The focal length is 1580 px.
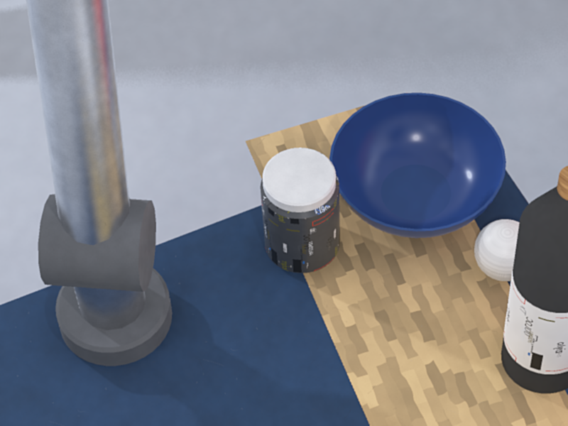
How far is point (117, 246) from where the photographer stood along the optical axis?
154.7 cm

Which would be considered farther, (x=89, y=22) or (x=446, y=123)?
(x=446, y=123)

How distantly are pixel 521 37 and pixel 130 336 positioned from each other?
1.384m

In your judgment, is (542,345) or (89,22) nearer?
(89,22)

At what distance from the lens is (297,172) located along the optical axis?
166.0cm

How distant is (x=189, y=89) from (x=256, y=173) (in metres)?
0.227

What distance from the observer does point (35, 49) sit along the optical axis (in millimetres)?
1417

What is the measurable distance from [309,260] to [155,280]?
16.8 cm

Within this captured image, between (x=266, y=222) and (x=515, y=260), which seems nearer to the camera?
(x=515, y=260)

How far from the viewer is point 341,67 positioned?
2804mm

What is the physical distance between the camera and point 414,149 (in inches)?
71.72

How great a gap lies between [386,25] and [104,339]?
134.4cm

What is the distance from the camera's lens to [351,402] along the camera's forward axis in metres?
1.641

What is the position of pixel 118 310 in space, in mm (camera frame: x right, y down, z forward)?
(-171, 101, 1638)

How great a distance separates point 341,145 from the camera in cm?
178.0

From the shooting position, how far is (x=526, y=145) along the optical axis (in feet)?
8.806

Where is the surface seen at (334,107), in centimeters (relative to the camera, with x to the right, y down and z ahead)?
(8.8, -18.4, 274.9)

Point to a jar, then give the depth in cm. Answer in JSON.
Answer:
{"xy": [300, 210], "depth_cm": 164.3}
